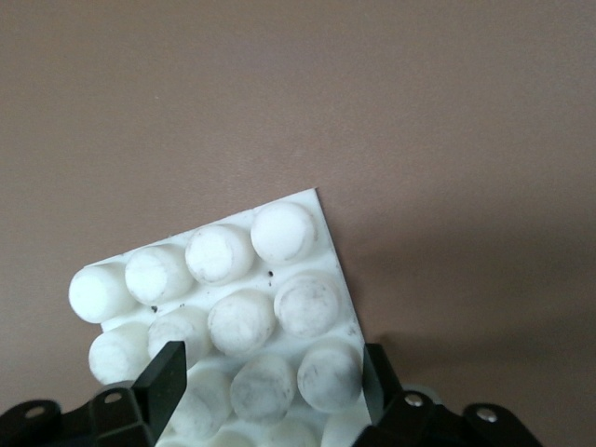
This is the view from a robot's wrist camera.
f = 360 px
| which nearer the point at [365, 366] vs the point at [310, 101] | The point at [365, 366]. |
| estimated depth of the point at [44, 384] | 20.2 cm. |
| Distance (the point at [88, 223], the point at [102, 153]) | 3.9 cm. |
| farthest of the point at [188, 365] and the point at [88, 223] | The point at [88, 223]. |
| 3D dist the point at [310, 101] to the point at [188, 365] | 13.4 cm. |
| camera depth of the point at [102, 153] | 19.1 cm. |
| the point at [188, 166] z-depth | 18.1 cm. |
